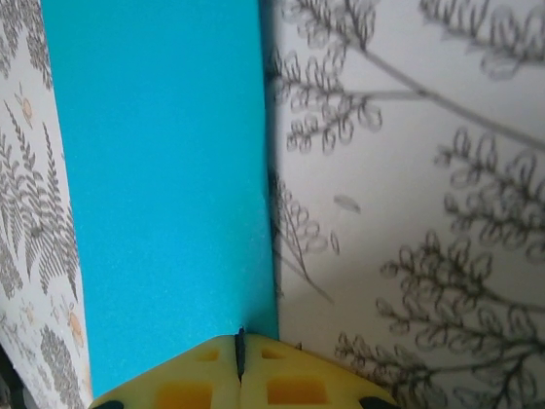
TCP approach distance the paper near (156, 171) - 2.6 cm.
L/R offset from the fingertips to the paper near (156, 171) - Left by 2.2 cm.
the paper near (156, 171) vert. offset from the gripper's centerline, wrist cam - Up by 3.8 cm.
